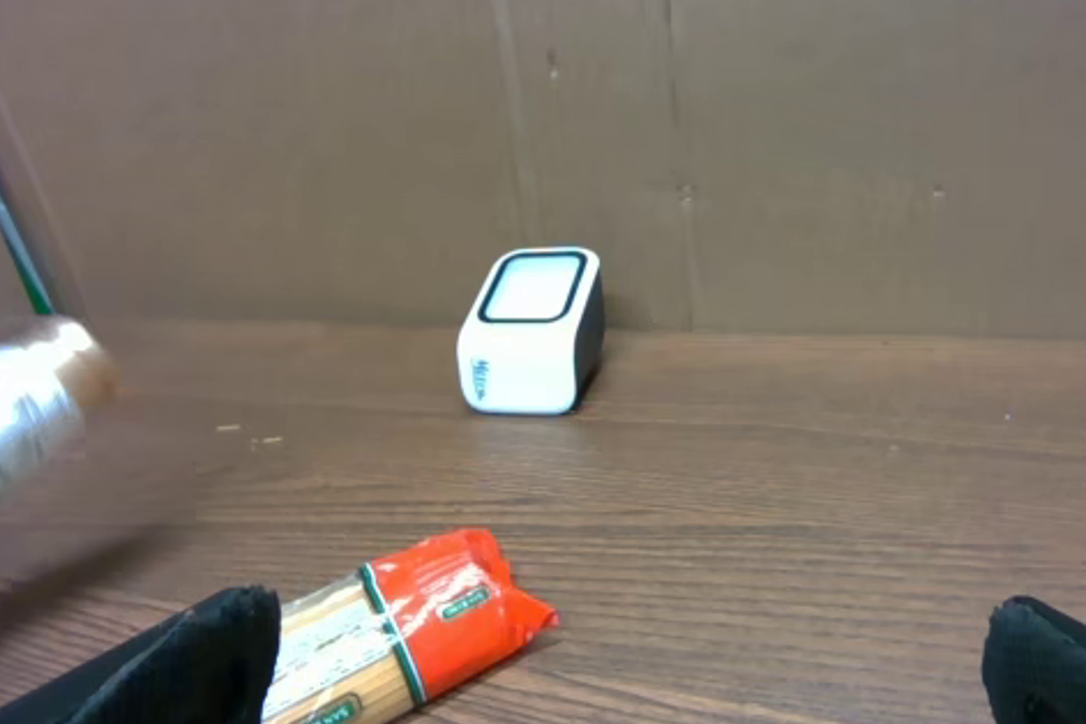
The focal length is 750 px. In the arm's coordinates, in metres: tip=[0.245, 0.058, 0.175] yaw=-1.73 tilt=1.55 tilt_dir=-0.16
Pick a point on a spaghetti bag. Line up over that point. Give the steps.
Spaghetti bag: pixel (425, 616)
Spot straight below the gripper: below the image
Gap right in the image ~ -0.105 m
Gap up in the image ~ 0.170 m
Image right, in the arm's axes = (cos(yaw), sin(yaw)) = (cos(-1.73), sin(-1.73)) = (-0.159, -0.987)
Image up, in the arm's axes = (-sin(yaw), cos(yaw)) = (0.987, -0.159)
Move = gap right * image right + gap up * image up = -0.105 * (-0.159, -0.987) + 0.170 * (0.987, -0.159) = (0.184, 0.077) m
Goal = tip + move = (0.245, 0.058) + (0.184, 0.077) = (0.429, 0.135) m
Distance to move = sqrt(0.184**2 + 0.077**2) = 0.199 m
Lined up before the move (within 0.02 m)? 0.199 >= 0.02, so no
